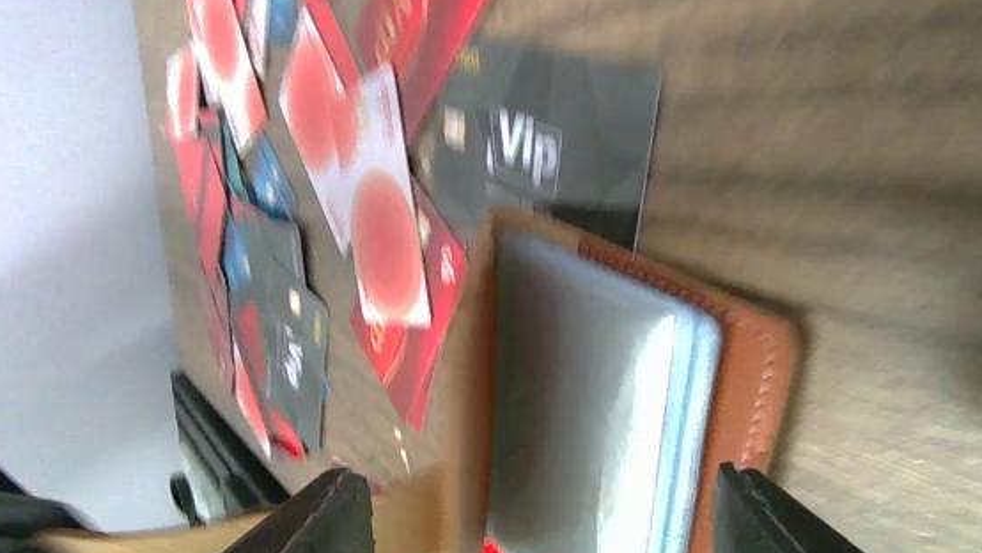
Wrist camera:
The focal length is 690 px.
Am I, at my fingertips, closer than 6.4 centimetres to the black VIP card at pixel x=536, y=128? (Y/N)

N

does the gripper's pointing line pass within 4 centimetres of the red card at pixel x=401, y=353
(Y/N)

N

Say the depth of the red card at pixel x=401, y=353. [centimetres]

25.2

